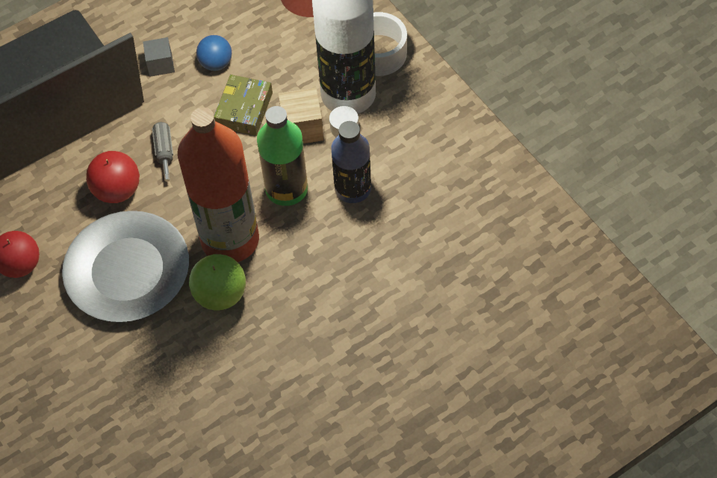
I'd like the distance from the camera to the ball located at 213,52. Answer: approx. 2.07 m
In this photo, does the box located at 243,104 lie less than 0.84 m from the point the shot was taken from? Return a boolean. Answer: false
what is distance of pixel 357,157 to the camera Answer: approx. 1.88 m
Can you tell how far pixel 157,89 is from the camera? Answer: approx. 2.10 m
